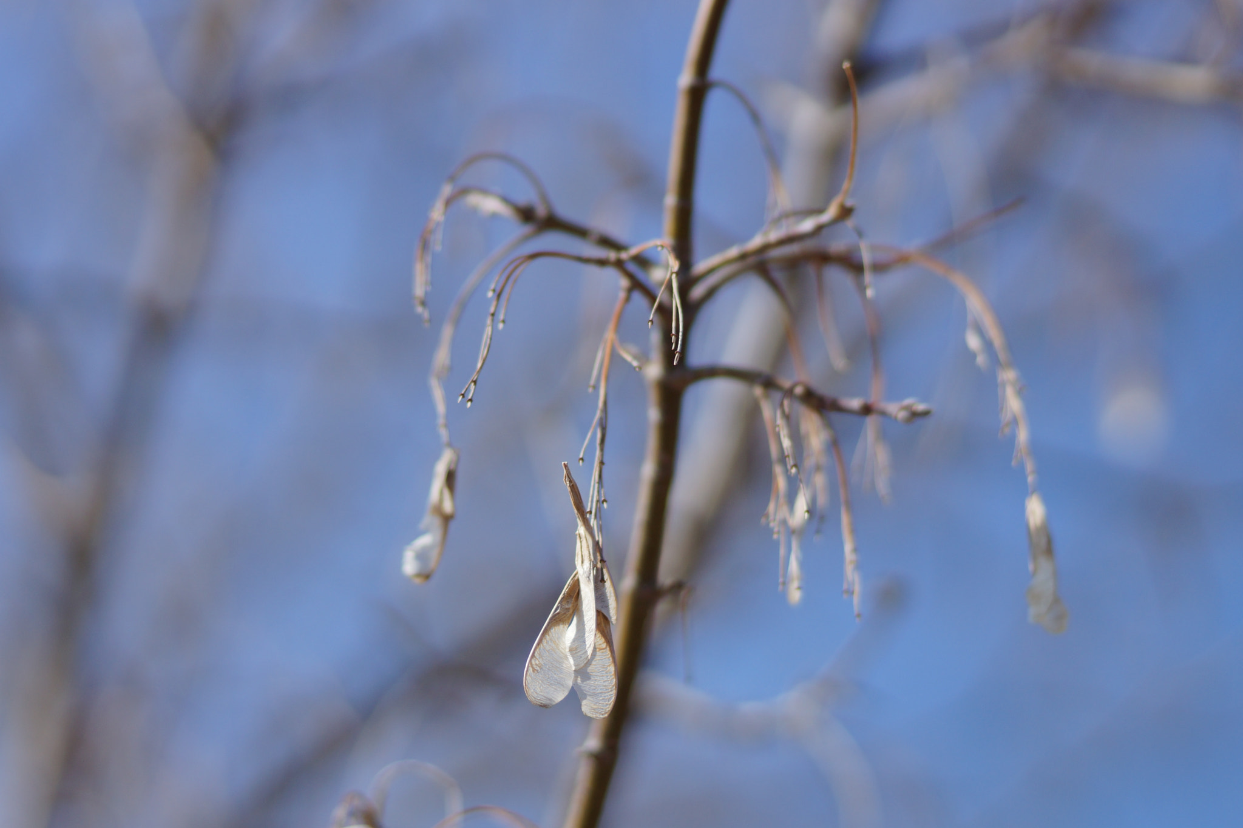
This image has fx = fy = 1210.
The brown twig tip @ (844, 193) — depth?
Its depth is about 22.9 cm.
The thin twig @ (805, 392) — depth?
Its depth is about 25.6 cm.
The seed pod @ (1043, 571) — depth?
Its depth is about 25.8 cm.
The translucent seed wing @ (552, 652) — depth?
Its depth is about 22.1 cm.
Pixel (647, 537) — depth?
Its depth is about 26.6 cm.
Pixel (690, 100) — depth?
Its depth is about 27.4 cm.
